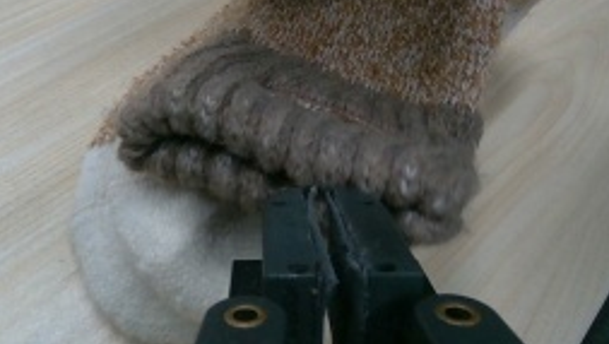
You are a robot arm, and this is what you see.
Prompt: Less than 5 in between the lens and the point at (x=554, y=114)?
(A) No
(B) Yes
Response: A

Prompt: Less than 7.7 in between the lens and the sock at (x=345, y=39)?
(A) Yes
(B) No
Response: A

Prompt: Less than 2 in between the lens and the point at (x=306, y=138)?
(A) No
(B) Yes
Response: A

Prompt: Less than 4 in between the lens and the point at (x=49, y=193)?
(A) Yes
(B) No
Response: B

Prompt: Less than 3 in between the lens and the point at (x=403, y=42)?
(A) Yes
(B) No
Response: B

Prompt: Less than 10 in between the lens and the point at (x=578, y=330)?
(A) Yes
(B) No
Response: A

